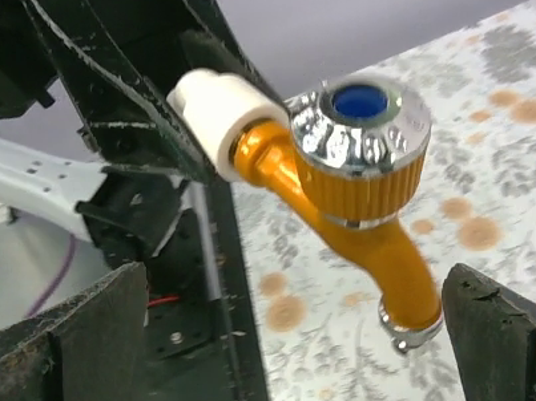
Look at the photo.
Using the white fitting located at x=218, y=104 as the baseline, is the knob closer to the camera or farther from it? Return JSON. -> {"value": "closer"}
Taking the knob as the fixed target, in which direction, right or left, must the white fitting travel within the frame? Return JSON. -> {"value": "right"}
